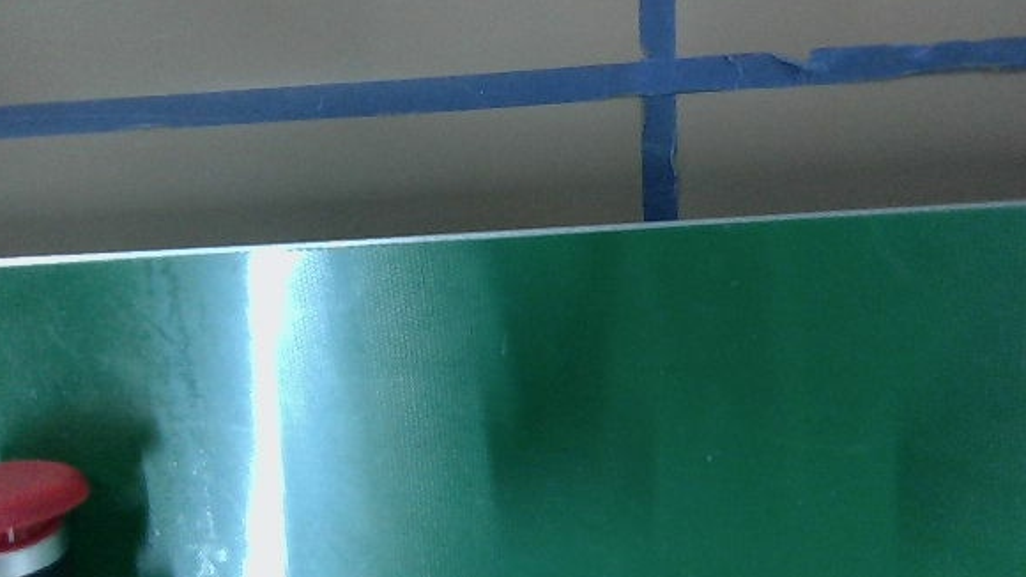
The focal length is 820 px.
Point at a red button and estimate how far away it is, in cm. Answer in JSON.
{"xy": [9, 505], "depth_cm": 17.4}
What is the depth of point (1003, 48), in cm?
22.0
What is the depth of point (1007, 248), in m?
0.163
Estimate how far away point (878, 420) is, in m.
0.170
